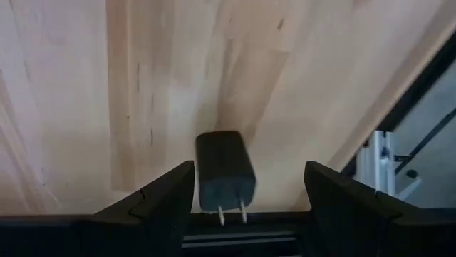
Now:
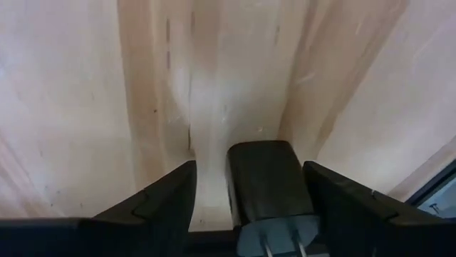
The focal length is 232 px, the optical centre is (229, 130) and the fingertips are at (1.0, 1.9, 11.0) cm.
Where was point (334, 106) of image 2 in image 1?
[255, 116]
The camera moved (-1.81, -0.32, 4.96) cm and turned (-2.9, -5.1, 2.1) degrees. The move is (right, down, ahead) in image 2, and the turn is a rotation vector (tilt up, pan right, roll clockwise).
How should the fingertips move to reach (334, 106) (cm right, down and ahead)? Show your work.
Match in image 1: (255, 116)
Lens distortion: small
Corrected for the turn = (255, 116) rotated by (2.9, 5.1, -2.1) degrees = (276, 103)
Disparity in x = 276 − 334 = -58 px
Pixels from centre = 276 − 229 = 47 px
Depth = (focal length × move right − pixels from centre × move ahead) / disparity = (232 × (-1.81) − 47 × 4.96) / (-58) = (-419.92 − 233.12) / (-58) = -653.04 / (-58) = 11.3 cm
Right of the camera = (x − centre x) × depth / focal length = (334 − 229) × 11.3 / 232 = 5.1 cm
Down from the camera = (y − centre y) × depth / focal length = (106 − 130) × 11.3 / 232 = -1.2 cm
Offset = (right, down, depth) − fingertips = (5.1, -1.2, 11.3) − (1.0, 1.9, 11.0) = (4.1, -3.1, 0.3) cm
Between the fingers? no
